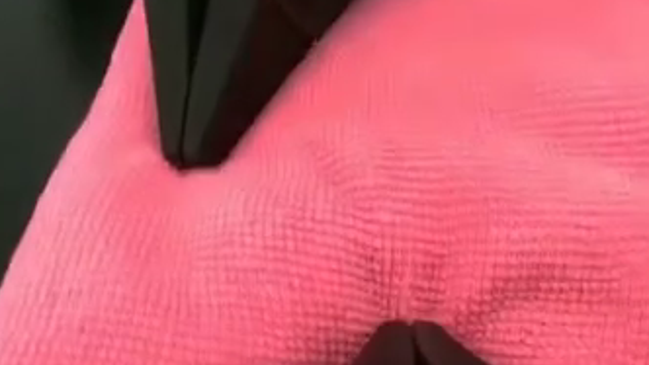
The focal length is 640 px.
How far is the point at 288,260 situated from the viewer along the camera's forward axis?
115 mm

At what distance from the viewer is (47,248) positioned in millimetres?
117

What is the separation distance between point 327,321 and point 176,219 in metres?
0.036

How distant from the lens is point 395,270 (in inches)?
4.53

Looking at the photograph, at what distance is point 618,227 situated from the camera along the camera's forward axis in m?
0.114

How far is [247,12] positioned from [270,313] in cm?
6.8

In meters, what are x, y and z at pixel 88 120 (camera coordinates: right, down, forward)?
(-0.051, -0.013, 0.142)

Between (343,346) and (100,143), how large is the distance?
0.067 m

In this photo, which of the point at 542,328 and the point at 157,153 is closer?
the point at 542,328

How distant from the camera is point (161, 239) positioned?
121 millimetres

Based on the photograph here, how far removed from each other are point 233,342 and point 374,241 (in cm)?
3.1

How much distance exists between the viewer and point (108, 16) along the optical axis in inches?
6.43

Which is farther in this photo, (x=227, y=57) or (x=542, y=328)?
(x=227, y=57)

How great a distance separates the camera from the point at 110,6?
0.543 ft

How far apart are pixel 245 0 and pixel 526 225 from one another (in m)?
0.077

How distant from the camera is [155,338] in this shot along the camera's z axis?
4.25 inches

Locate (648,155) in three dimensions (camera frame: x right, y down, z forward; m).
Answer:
(0.066, -0.006, 0.126)

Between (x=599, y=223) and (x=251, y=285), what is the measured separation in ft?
0.213

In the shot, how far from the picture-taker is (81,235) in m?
0.119

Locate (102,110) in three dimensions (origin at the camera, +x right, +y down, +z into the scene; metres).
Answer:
(-0.048, -0.015, 0.142)
